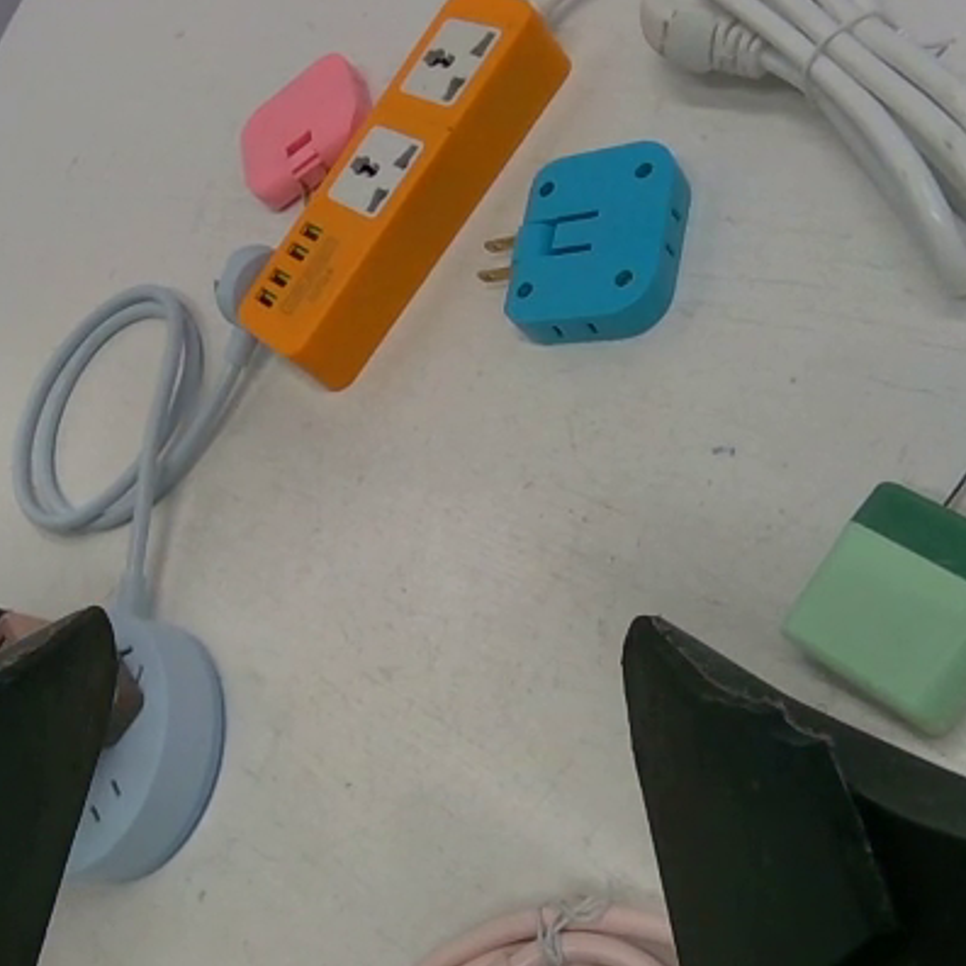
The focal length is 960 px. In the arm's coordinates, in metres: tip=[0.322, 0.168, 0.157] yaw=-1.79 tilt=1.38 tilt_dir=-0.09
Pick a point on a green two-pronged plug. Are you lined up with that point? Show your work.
Green two-pronged plug: at (923, 597)
Where the gripper would land, going straight down: (678, 788)
Gap right in the image ≈ 0.069 m
Gap up in the image ≈ 0.030 m
Image right, in the arm's axes = (cos(yaw), sin(yaw)) = (cos(-1.79), sin(-1.79)) = (-0.217, -0.976)
Image up, in the arm's axes = (-sin(yaw), cos(yaw)) = (0.976, -0.217)
Move = gap right × image right + gap up × image up = 0.069 × (-0.217, -0.976) + 0.030 × (0.976, -0.217) = (0.014, -0.074) m
Target = tip + move = (0.322, 0.168) + (0.014, -0.074) = (0.336, 0.094) m
Distance to move = √(0.014² + (-0.074)²) = 0.075 m
Lined up (within 0.02 m)? 0.075 ≥ 0.02, so no
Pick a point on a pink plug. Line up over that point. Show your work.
Pink plug: at (300, 130)
Where the gripper would land, going straight down: (678, 788)
Gap right in the image ≈ -0.129 m
Gap up in the image ≈ 0.298 m
Image right, in the arm's axes = (cos(yaw), sin(yaw)) = (cos(-1.79), sin(-1.79)) = (-0.217, -0.976)
Image up, in the arm's axes = (-sin(yaw), cos(yaw)) = (0.976, -0.217)
Move = gap right × image right + gap up × image up = -0.129 × (-0.217, -0.976) + 0.298 × (0.976, -0.217) = (0.319, 0.061) m
Target = tip + move = (0.322, 0.168) + (0.319, 0.061) = (0.641, 0.229) m
Distance to move = √(0.319² + 0.061²) = 0.325 m
Lined up before the move (within 0.02 m)? 0.325 ≥ 0.02, so no
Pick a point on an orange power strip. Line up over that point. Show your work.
Orange power strip: at (463, 103)
Where the gripper would land, going straight down: (678, 788)
Gap right in the image ≈ -0.036 m
Gap up in the image ≈ 0.242 m
Image right, in the arm's axes = (cos(yaw), sin(yaw)) = (cos(-1.79), sin(-1.79)) = (-0.217, -0.976)
Image up, in the arm's axes = (-sin(yaw), cos(yaw)) = (0.976, -0.217)
Move = gap right × image right + gap up × image up = -0.036 × (-0.217, -0.976) + 0.242 × (0.976, -0.217) = (0.244, -0.017) m
Target = tip + move = (0.322, 0.168) + (0.244, -0.017) = (0.566, 0.151) m
Distance to move = √(0.244² + (-0.017)²) = 0.245 m
Lined up before the move (within 0.02 m)? 0.245 ≥ 0.02, so no
